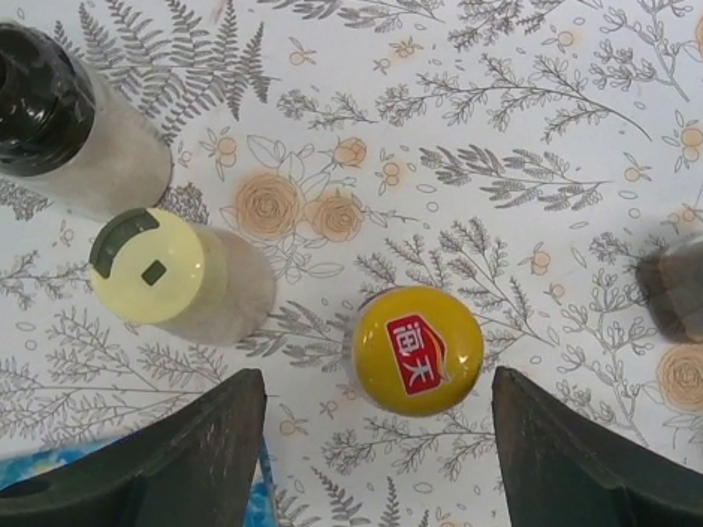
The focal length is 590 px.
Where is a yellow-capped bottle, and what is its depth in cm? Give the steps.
Pixel: (416, 345)
Edges: (349, 351), (483, 351)
Span in pixels = 483 - 349 = 134 px
Real span: about 3.4 cm
Depth = focal length * real span / span in pixels = 590 * 3.4 / 134 = 15.0 cm
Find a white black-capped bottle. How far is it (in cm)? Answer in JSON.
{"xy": [17, 102], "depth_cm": 22.6}
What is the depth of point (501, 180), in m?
0.34
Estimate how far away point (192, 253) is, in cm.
23.0
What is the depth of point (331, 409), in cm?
33.2
